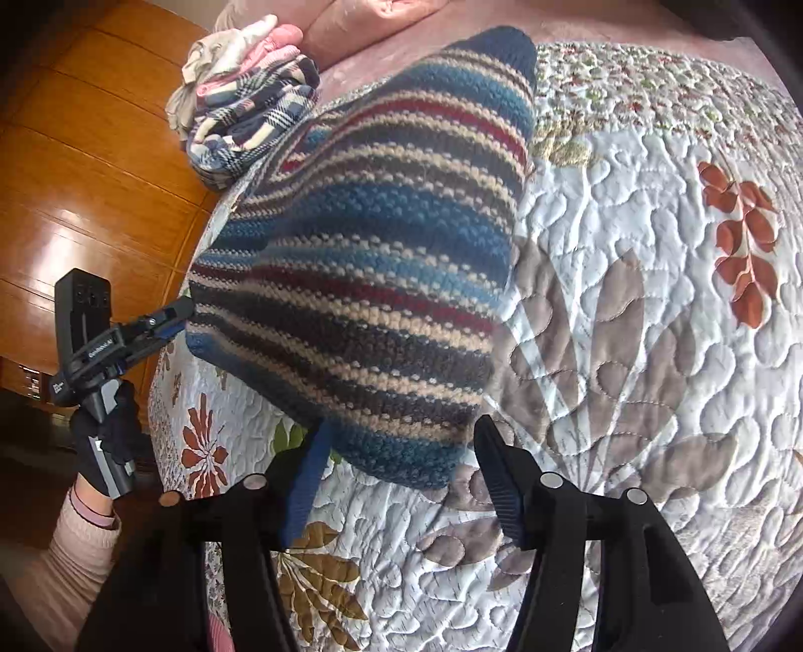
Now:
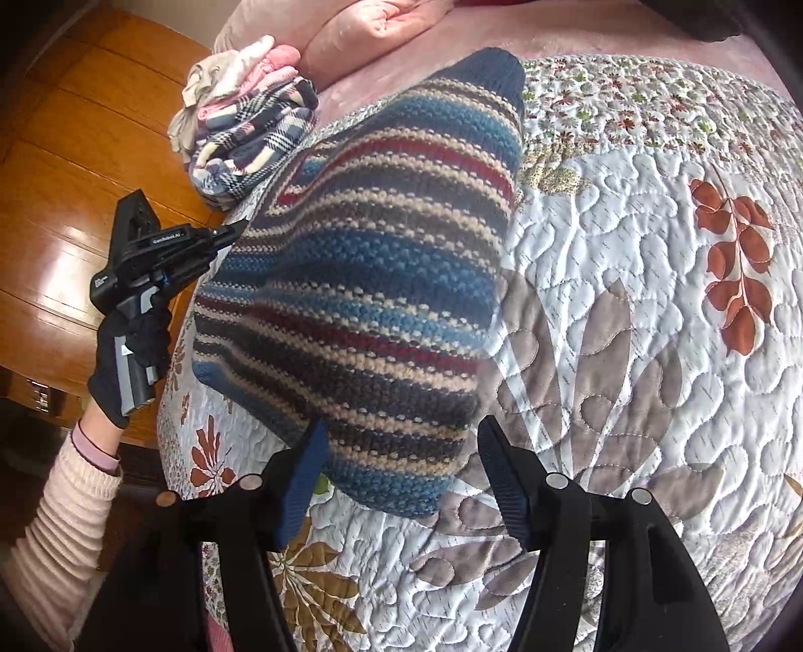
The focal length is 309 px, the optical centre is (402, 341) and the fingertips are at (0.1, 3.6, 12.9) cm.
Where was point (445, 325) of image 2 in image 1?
[465, 279]
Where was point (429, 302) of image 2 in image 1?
[450, 254]
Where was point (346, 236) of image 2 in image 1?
[361, 188]
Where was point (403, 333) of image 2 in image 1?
[421, 285]
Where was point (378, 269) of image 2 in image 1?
[396, 219]
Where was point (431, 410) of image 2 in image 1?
[447, 370]
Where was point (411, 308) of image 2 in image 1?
[431, 259]
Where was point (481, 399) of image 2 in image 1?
[494, 365]
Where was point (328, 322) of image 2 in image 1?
[340, 274]
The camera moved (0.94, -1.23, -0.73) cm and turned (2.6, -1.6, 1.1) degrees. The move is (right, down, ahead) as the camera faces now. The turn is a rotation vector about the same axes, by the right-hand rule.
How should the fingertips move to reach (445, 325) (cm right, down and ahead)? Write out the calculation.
Match in image 1: (465, 279)
Lens distortion: small
Without the rotation = (465, 279) rotated by (-2.6, 1.6, -1.1) degrees = (472, 292)
Disparity in y = 292 - 325 = -33 px
Pixels from centre = 292 - 341 = -49 px
Depth = (focal length * move down - pixels from centre * move ahead) / disparity = (309 * (-1.23) - (-49) * (-0.73)) / (-33) = (-380.07 - 35.77) / (-33) = -415.84 / (-33) = 12.6 cm
Right of the camera = (x - centre x) * depth / focal length = (445 - 402) * 12.6 / 309 = 1.8 cm
Down from the camera = (y - centre y) * depth / focal length = (325 - 341) * 12.6 / 309 = -0.7 cm
Offset = (right, down, depth) - fingertips = (1.8, -0.7, 12.6) - (0.1, 3.6, 12.9) = (1.7, -4.3, -0.3) cm
Would the fingertips close on that exact spot? no
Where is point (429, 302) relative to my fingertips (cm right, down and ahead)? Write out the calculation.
Match in image 1: (450, 254)
Lens distortion: too large to triangulate
Depth ≈ 12.5 cm
Right of the camera = (x - centre x) * depth / focal length = (429 - 402) * 12.5 / 309 = 1.1 cm
Down from the camera = (y - centre y) * depth / focal length = (302 - 341) * 12.5 / 309 = -1.6 cm
Offset = (right, down, depth) - fingertips = (1.1, -1.6, 12.5) - (0.1, 3.6, 12.9) = (1.0, -5.2, -0.4) cm
Would the fingertips close on that exact spot? no
